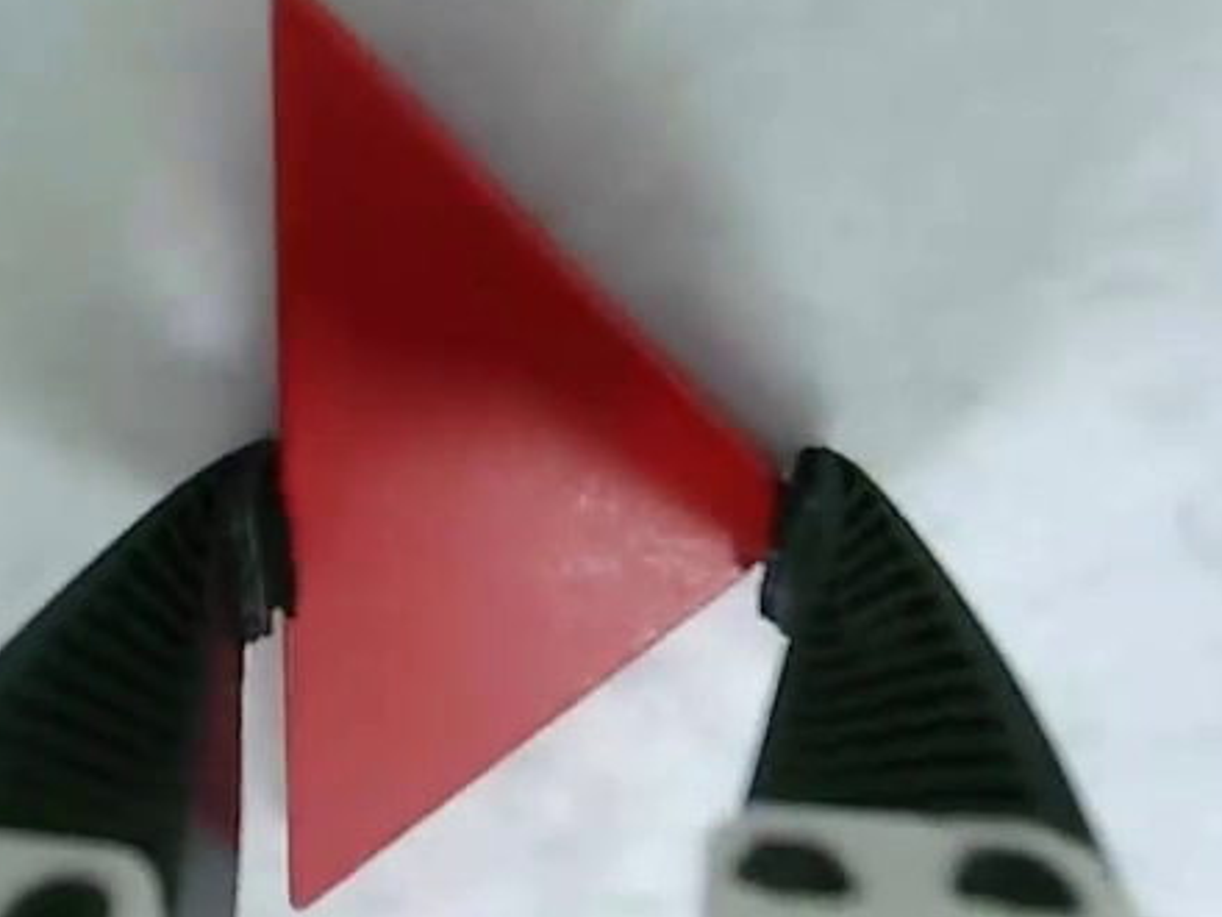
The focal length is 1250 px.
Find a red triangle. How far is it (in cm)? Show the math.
Position in the image: (515, 496)
Edges: (283, 441), (733, 433)
Apparent span = √((733 - 283)² + (441 - 433)²) = 450 px
Physical span ≈ 4.3 cm
Distance = focal length · physical span / apparent span = 1250 · 4.3 / 450 = 11.9 cm
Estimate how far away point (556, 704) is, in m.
0.132
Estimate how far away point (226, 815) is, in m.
0.096
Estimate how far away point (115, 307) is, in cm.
12.1
